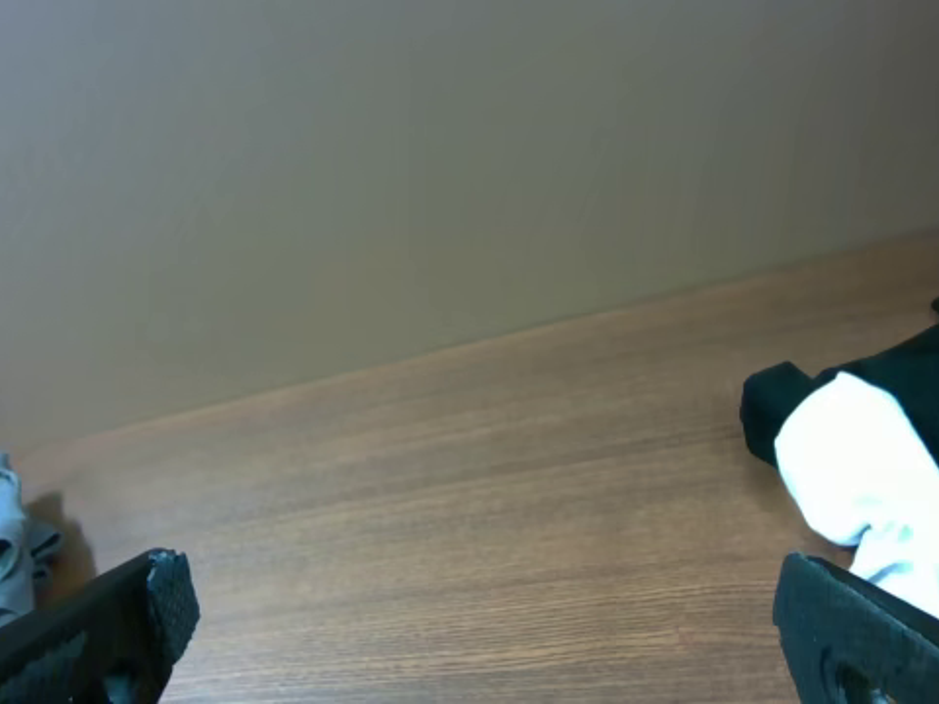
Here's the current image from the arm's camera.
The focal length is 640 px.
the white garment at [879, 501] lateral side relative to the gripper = right
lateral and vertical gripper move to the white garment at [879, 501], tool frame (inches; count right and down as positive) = [6.9, 4.3]
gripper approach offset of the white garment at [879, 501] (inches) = 6.3
